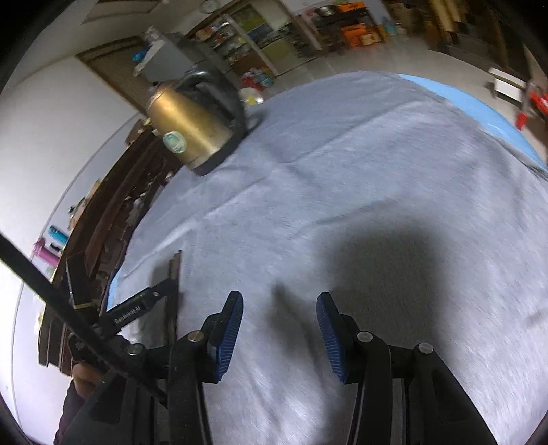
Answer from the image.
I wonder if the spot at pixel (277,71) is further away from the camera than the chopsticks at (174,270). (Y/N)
Y.
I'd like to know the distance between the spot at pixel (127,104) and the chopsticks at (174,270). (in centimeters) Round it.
Roughly 258 centimeters.
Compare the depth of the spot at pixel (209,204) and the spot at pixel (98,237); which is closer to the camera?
The spot at pixel (209,204).
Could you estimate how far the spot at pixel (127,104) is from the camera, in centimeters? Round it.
Roughly 155 centimeters.
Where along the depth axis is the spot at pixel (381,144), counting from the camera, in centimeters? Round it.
Roughly 18 centimeters.
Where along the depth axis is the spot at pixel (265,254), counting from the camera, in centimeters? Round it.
Roughly 20 centimeters.
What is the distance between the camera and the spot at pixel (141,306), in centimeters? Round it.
Roughly 18 centimeters.
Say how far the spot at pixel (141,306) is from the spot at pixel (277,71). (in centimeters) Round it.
Roughly 473 centimeters.
